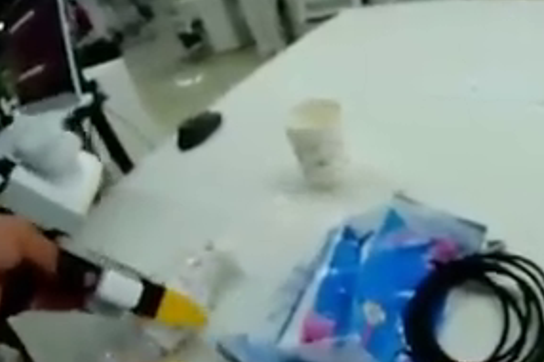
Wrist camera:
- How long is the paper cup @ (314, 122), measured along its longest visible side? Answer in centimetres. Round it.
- around 10 centimetres
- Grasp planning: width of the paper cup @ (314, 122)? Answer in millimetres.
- Something like 52 millimetres.
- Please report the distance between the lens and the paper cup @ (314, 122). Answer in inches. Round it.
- Estimated at 17 inches.
